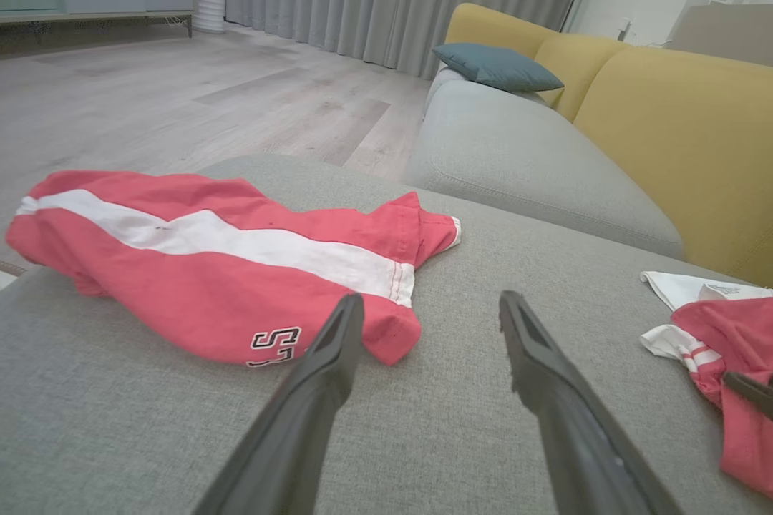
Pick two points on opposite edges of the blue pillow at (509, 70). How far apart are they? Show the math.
Actual size ≈ 65.7 cm
Endpoints: (434, 48), (563, 86)
Size in pixels = sqrt((563 - 434)^2 + (86 - 48)^2) = 134 px
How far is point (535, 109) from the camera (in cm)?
127.8
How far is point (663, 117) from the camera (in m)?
0.923
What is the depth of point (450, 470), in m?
0.178
